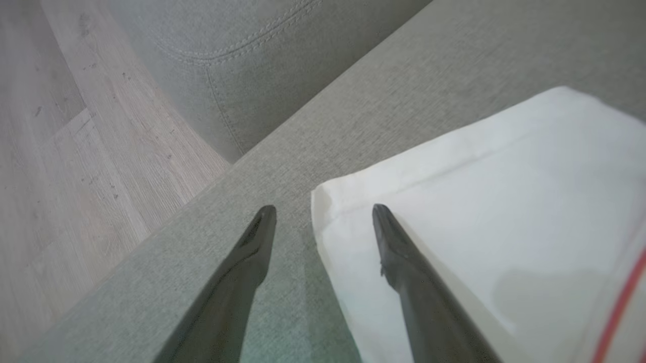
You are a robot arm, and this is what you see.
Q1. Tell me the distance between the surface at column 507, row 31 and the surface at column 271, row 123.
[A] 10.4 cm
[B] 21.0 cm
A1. B

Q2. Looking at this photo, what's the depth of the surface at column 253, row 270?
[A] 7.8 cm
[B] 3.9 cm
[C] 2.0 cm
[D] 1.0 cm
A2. A

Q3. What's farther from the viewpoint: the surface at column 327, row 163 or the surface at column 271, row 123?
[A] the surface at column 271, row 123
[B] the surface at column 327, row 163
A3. A

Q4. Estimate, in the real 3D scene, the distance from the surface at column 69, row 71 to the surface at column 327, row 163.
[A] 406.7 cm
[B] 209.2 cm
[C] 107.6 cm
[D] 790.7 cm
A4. C

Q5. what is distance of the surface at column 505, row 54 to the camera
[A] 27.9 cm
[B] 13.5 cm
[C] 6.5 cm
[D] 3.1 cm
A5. B

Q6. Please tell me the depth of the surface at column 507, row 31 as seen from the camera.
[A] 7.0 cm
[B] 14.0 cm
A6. B

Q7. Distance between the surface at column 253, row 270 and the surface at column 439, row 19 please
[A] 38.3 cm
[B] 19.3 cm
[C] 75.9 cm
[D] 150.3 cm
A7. B

